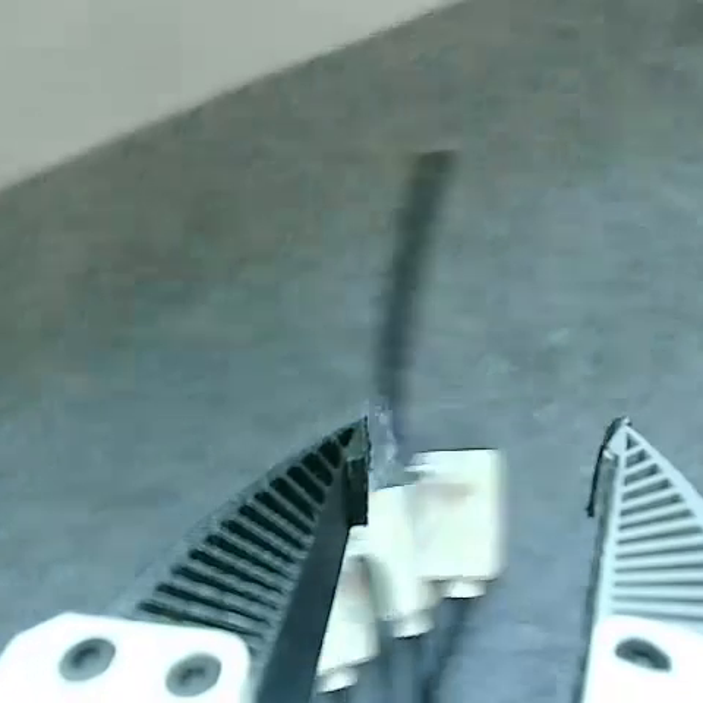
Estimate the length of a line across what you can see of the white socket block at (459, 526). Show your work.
Actual size ≈ 5.9 cm
Endpoints: (459, 450), (459, 596)
Apparent size = 596 − 450 = 146 px
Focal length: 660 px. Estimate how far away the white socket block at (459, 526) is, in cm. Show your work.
Distance = focal length × actual size ÷ apparent size = 660 × 5.9 ÷ 146 = 26.7 cm
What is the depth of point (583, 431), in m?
0.268
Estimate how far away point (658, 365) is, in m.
0.263
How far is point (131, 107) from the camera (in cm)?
38.5
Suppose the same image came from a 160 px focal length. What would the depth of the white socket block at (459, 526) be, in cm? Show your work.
Distance = focal length × actual size ÷ apparent size = 160 × 5.9 ÷ 146 = 6.5 cm
